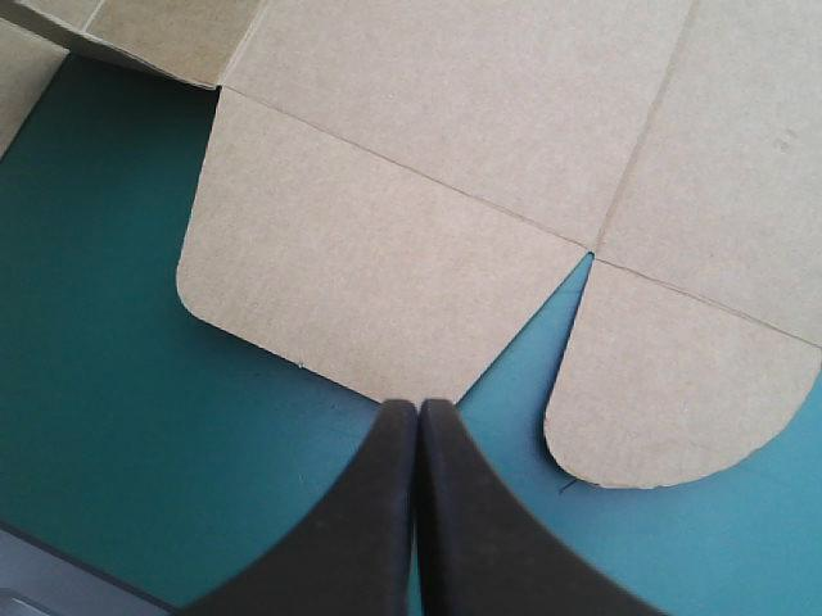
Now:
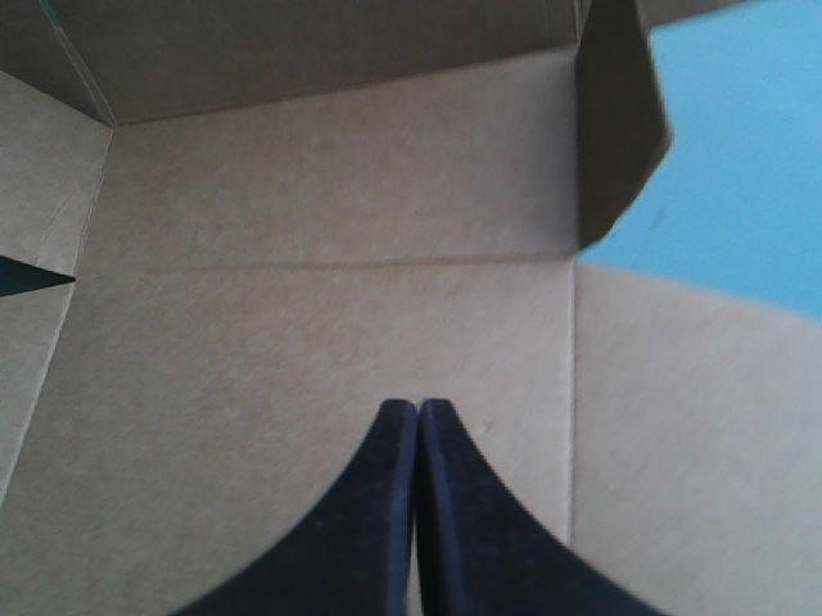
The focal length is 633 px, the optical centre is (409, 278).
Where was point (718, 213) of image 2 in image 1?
out of view
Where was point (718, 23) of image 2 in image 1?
out of view
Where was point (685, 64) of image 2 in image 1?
out of view
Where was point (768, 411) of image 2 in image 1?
out of view
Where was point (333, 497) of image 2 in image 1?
on the gripper
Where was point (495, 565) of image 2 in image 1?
on the gripper
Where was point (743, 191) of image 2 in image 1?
out of view
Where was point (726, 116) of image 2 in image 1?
out of view
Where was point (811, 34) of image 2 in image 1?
out of view
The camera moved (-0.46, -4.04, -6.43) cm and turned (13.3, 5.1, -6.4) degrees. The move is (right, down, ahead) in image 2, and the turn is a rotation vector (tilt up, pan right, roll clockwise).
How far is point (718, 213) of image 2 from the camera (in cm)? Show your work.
Match in image 1: out of view, so can't triangulate
Estimated depth ~ 42.3 cm
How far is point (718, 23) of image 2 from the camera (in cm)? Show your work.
Match in image 1: out of view, so can't triangulate
Estimated depth ~ 50.6 cm
